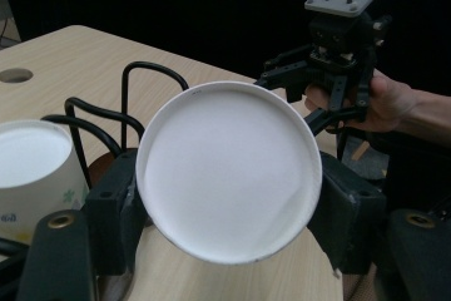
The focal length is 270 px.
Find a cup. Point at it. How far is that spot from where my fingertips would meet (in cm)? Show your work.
Where the fingertips would meet: at (220, 168), depth ~ 11.4 cm
Cup: at (229, 169), depth ~ 8.1 cm
Forward = object depth - fingertip depth = 8.1 - 11.4 = -3.3 cm
Right of the fingertips ~ 0.0 cm
Down from the fingertips ~ -0.2 cm
Total distance = sqrt(forward**2 + right**2 + down**2) = sqrt((-3.3)**2 + 0.0**2 + (-0.2)**2) = 3.3 cm
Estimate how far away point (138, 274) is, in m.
0.237
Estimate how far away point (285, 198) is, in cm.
7.9
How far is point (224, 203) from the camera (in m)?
0.079
